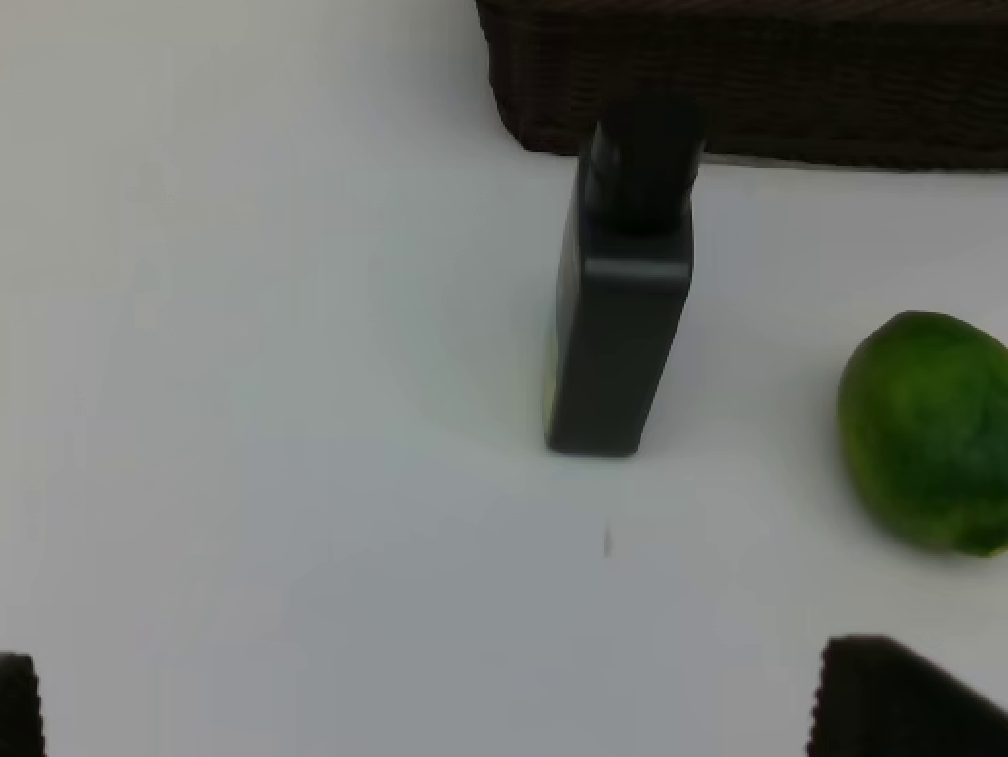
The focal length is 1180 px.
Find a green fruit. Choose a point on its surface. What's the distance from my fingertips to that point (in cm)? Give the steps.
Where the fingertips would meet: at (425, 682), depth ≈ 12.4 cm
Green fruit: at (929, 430), depth ≈ 38.1 cm
Forward = object depth − fingertip depth = 38.1 − 12.4 = 25.7 cm
Right of the fingertips ≈ 16.8 cm
Down from the fingertips ≈ -1.8 cm
Distance = √(forward² + right² + down²) = √(25.7² + 16.8² + (-1.8)²) = 30.8 cm
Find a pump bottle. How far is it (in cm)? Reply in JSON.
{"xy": [622, 309], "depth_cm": 35.7}
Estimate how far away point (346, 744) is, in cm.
37.0
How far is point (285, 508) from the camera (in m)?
0.418
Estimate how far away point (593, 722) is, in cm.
37.6
